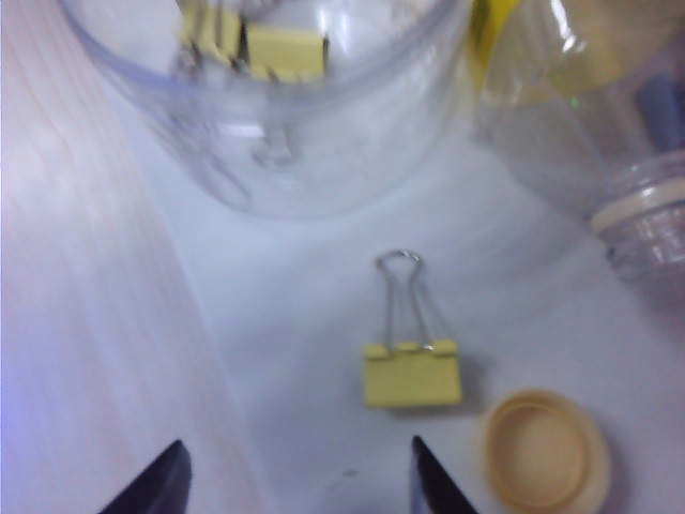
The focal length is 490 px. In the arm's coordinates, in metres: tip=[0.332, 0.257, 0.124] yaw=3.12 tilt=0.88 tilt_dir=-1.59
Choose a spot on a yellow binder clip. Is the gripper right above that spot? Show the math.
Yellow binder clip: pixel (410, 374)
Where the gripper would land: (319, 438)
Error right in the picture ≈ 0.025 m
Error up in the picture ≈ 0.018 m
Picture right, in the arm's axes = (cos(yaw), sin(yaw)) = (cos(3.12), sin(3.12)) = (-1.000, 0.022)
Picture up, in the arm's axes = (-sin(yaw), cos(yaw)) = (-0.022, -1.000)
Move = error right · picture right + error up · picture up = 0.025 · (-1.000, 0.022) + 0.018 · (-0.022, -1.000) = (-0.025, -0.017) m
New position = tip + move = (0.332, 0.257) + (-0.025, -0.017) = (0.307, 0.240) m
Length of the move = √((-0.025)² + (-0.017)²) = 0.030 m
Lined up (within 0.02 m)? 0.030 ≥ 0.02, so no
